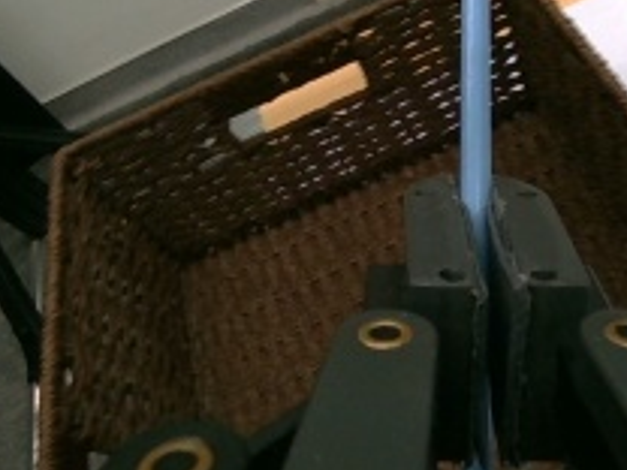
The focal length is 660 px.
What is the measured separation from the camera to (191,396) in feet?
1.252

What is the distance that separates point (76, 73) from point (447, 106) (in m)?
1.307

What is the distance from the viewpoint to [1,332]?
126.2 cm

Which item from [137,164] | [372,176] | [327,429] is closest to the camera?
[327,429]

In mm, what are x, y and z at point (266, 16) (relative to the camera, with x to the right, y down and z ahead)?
(-105, -502, 1500)

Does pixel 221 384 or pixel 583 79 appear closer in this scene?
pixel 583 79

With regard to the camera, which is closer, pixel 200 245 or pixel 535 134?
pixel 535 134

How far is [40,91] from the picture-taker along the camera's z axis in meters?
1.528

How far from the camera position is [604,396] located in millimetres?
64

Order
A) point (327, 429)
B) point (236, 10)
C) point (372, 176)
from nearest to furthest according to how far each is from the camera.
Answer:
point (327, 429) → point (372, 176) → point (236, 10)

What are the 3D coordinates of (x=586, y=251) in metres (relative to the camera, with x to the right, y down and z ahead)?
(0.145, 0.009, 0.333)

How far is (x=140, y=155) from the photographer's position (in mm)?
368

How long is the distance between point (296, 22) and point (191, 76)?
0.271m

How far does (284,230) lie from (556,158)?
0.173 m

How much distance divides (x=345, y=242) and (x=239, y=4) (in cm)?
120.3

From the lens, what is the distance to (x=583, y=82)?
27.6 centimetres

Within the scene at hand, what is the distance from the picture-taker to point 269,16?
1503mm

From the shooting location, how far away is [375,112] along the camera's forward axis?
0.380 meters

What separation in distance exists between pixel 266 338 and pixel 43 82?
1317mm

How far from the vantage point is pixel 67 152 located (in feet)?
1.173

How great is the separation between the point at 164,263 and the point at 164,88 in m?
1.194

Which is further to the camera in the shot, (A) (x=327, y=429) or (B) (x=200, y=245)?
(B) (x=200, y=245)

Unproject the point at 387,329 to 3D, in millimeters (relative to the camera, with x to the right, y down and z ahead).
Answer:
(9, 11, 75)
